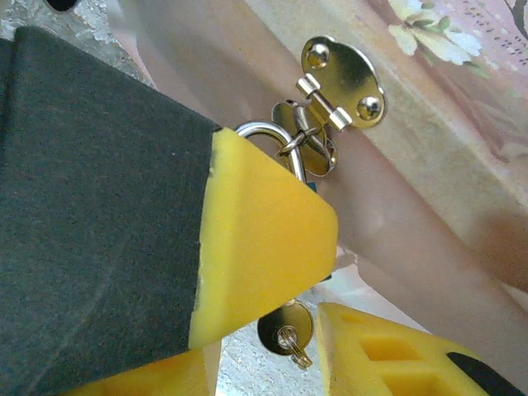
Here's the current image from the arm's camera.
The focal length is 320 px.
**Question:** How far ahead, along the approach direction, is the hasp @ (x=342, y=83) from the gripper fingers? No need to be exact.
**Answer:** 13 millimetres along the approach axis.

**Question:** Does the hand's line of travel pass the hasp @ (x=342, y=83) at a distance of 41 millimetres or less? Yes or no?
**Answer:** no

